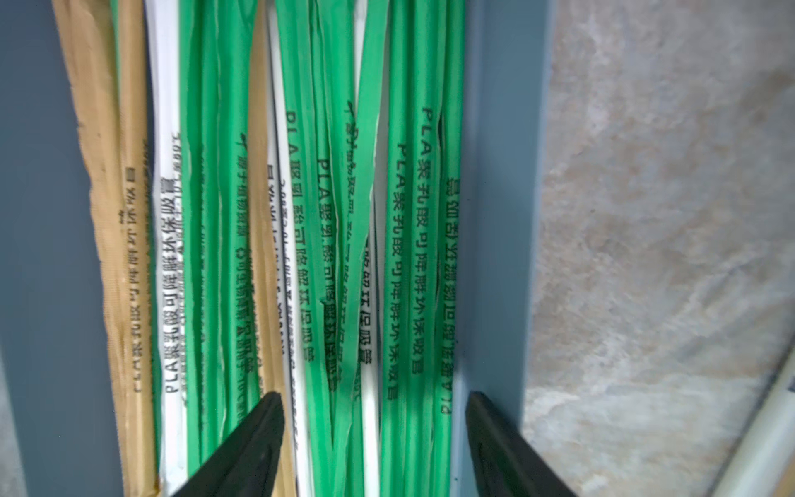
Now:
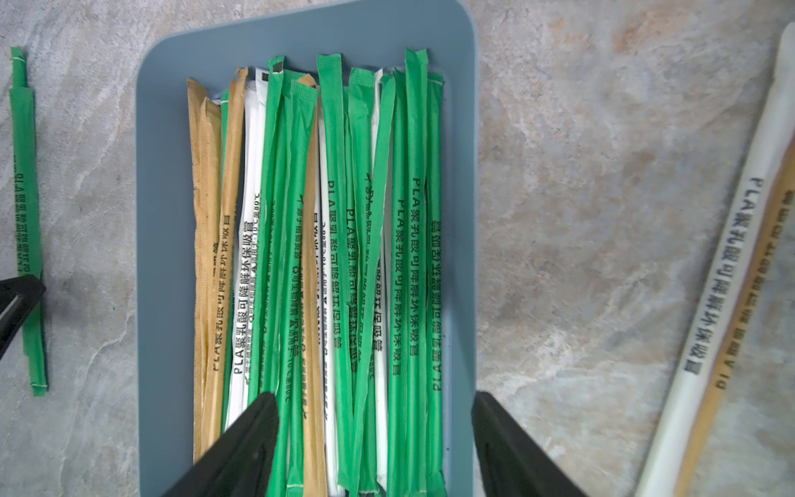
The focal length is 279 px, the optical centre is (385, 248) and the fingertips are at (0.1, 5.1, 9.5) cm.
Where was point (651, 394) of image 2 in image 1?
[730, 417]
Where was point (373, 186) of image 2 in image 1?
[357, 123]
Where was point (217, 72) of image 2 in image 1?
out of view
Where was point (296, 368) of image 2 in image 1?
[251, 389]
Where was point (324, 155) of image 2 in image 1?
[279, 69]
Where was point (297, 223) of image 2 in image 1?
[238, 180]
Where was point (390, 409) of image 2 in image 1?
[383, 439]
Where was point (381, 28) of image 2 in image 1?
out of view
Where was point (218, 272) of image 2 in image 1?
[126, 255]
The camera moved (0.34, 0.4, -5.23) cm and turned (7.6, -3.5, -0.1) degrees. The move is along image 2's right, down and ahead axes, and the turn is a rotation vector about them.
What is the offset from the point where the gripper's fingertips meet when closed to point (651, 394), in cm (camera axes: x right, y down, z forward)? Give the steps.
Match in image 1: (730, 417)
Lens distortion: small
Without the rotation = (730, 417) rotated by (-7.6, 3.5, 0.1) degrees = (817, 492)
Disparity in x = 817 − 651 = 166 px
Pixels from centre = 817 − 385 = 432 px
Depth = (focal length × move right − pixels from centre × move ahead) / disparity = (279 × 0.34 − 432 × (-5.23)) / 166 = (94.86 − (-2259.36)) / 166 = 2354.22 / 166 = 14.2 cm
Right of the camera ≈ 13.6 cm
Down from the camera ≈ 7.0 cm
Offset = (right, down, depth) − fingertips = (13.6, 7.0, 14.2) − (0.1, 5.1, 9.5) = (13.5, 1.9, 4.7) cm
If I closed now, would that point be between the fingertips? no
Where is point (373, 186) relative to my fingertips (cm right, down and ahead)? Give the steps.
Match in image 1: (357, 123)
Lens distortion: small
Without the rotation = (357, 123) rotated by (-7.6, 3.5, 0.1) degrees = (375, 166)
Disparity in y = 166 − 186 = -20 px
Pixels from centre = 166 − 248 = -82 px
Depth = (focal length × move down − pixels from centre × move ahead) / disparity = (279 × 0.4 − (-82) × (-5.23)) / (-20) = (111.6 − 428.86) / (-20) = -317.26 / (-20) = 15.9 cm
Right of the camera ≈ -0.7 cm
Down from the camera ≈ -3.3 cm
Offset = (right, down, depth) − fingertips = (-0.7, -3.3, 15.9) − (0.1, 5.1, 9.5) = (-0.8, -8.4, 6.4) cm
If I closed now, would that point be between the fingertips? no
